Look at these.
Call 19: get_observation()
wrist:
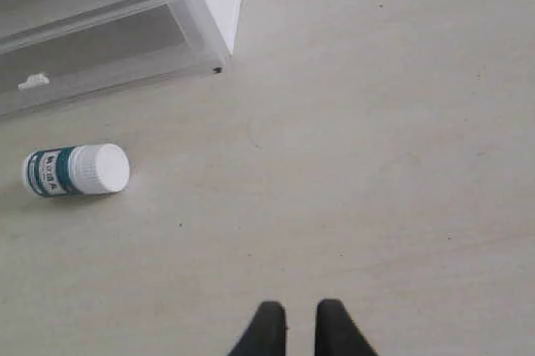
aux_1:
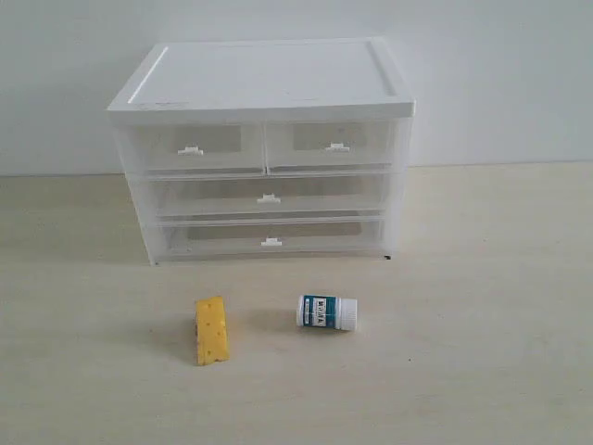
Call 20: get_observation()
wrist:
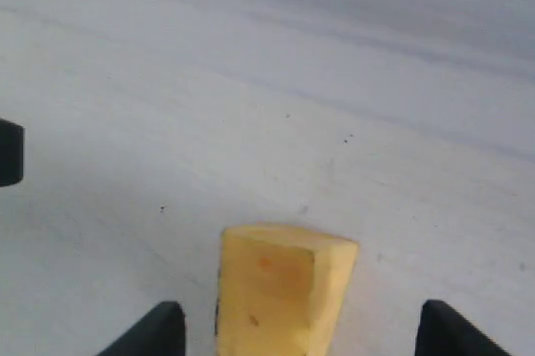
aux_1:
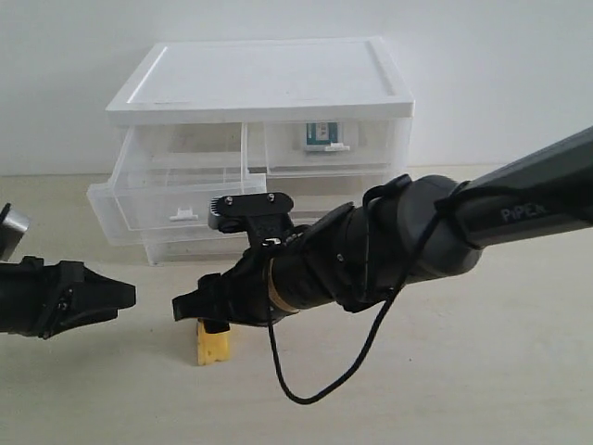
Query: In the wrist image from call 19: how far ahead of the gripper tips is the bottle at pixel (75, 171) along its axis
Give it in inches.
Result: For the fingertips to be even with the bottle at pixel (75, 171), the arm must advance 9.5 inches.
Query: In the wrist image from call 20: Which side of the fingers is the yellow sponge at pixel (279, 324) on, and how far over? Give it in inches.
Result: In the left-right direction, the yellow sponge at pixel (279, 324) is displaced from the claw by 0.2 inches to the left.
